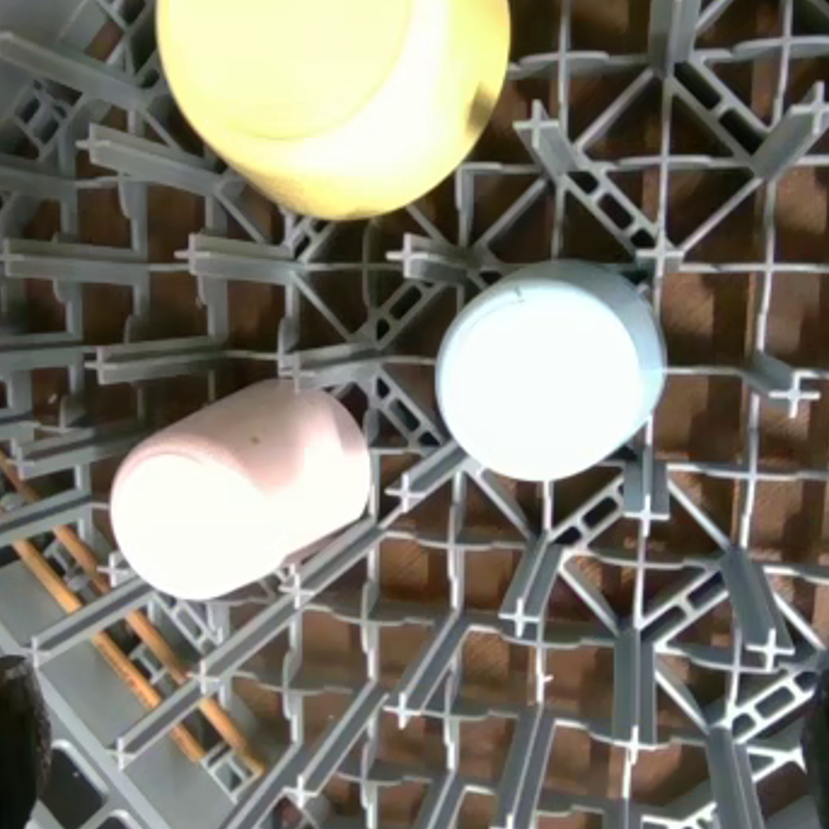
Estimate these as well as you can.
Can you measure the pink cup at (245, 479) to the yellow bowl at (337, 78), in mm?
127 mm
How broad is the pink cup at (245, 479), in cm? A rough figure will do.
6 cm
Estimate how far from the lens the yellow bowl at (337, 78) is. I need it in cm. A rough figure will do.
24 cm
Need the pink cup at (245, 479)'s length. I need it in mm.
95 mm
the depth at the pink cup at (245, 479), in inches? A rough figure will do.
10 in
